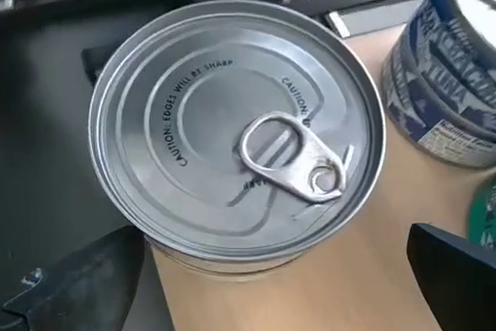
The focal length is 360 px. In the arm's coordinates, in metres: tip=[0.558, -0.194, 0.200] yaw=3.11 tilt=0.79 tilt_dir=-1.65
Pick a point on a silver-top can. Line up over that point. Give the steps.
Silver-top can: at (235, 140)
Going straight down, the gripper lands at: (286, 244)
Error right in the image ≈ -0.017 m
Error up in the image ≈ 0.025 m
Image right, in the arm's axes = (cos(yaw), sin(yaw)) = (cos(3.11), sin(3.11)) = (-1.000, 0.032)
Image up, in the arm's axes = (-sin(yaw), cos(yaw)) = (-0.032, -1.000)
Move = error right * image right + error up * image up = -0.017 * (-1.000, 0.032) + 0.025 * (-0.032, -1.000) = (0.016, -0.026) m
New position = tip + move = (0.558, -0.194) + (0.016, -0.026) = (0.574, -0.220) m
Distance to move = sqrt(0.016^2 + (-0.026)^2) = 0.031 m
Lined up before moving (within 0.02 m)? 0.031 >= 0.02, so no
